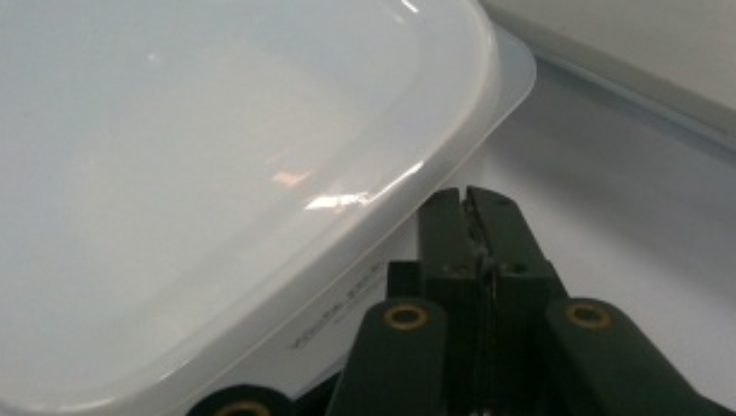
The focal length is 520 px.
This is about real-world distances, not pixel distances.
Query: Compute the norm of the vector from pixel [51, 99] to pixel [95, 75].
Result: About 11 mm.
Query: Compute the norm of the vector from pixel [90, 349] to pixel [564, 383].
Result: About 80 mm.
Query: Compute the norm of the vector from pixel [287, 272] to pixel [592, 193].
Result: About 98 mm.
